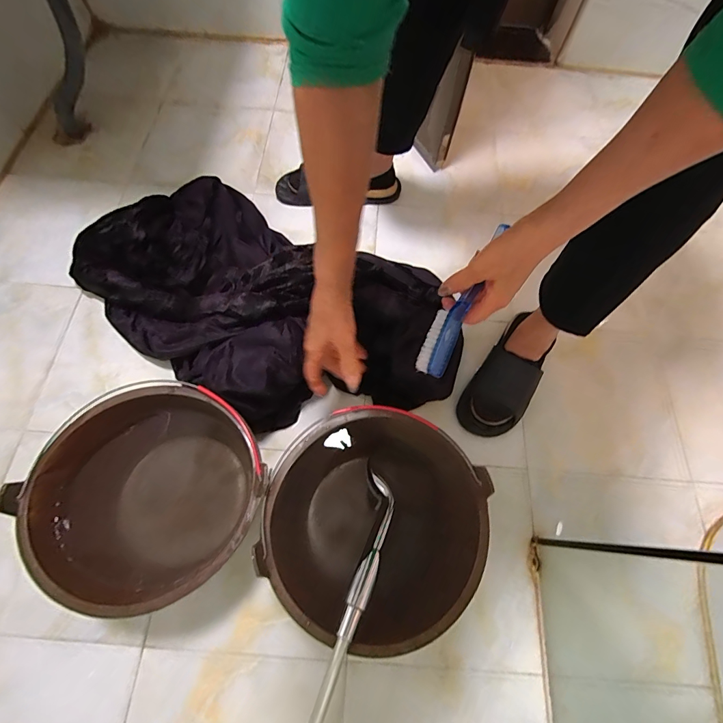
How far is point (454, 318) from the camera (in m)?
0.433
